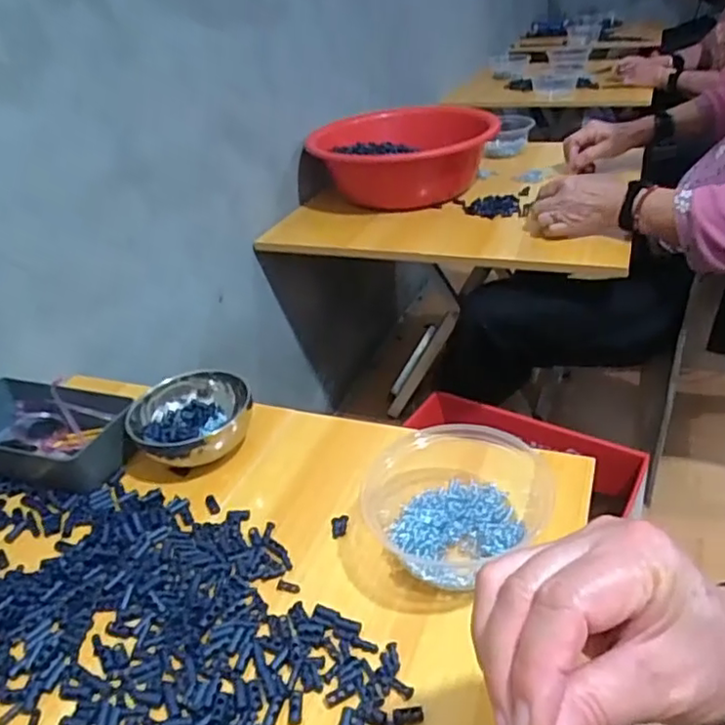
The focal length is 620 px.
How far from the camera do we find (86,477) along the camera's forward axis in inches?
23.03

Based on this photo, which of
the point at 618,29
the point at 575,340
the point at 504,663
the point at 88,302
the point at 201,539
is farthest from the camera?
the point at 618,29

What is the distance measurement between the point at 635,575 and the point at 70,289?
2.337 feet

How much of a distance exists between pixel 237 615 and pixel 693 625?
0.316m

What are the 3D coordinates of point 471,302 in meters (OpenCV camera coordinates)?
(0.165, -0.090, 0.924)

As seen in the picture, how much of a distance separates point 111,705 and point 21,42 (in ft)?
2.018

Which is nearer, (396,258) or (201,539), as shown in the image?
(201,539)

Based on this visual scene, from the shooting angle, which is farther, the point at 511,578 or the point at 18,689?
the point at 18,689

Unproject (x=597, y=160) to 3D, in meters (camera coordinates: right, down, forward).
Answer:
(0.429, -0.368, 1.089)

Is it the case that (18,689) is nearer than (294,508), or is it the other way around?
(18,689)

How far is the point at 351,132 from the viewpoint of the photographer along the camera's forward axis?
1181mm

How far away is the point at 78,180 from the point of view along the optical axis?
29.17 inches

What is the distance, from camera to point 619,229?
0.864 metres

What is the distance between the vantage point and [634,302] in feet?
2.803

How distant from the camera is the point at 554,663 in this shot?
0.221 meters

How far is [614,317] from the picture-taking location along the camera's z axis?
0.856 meters

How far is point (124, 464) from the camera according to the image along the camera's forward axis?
60.1 cm

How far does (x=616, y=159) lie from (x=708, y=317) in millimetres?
385

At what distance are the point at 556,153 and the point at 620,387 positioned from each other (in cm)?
52.4

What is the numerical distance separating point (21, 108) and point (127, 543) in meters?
0.462

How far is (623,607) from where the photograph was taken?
22.6 centimetres

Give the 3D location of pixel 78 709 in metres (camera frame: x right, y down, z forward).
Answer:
(-0.178, 0.219, 0.418)

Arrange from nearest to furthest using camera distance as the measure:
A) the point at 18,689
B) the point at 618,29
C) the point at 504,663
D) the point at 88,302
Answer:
the point at 504,663 → the point at 18,689 → the point at 88,302 → the point at 618,29
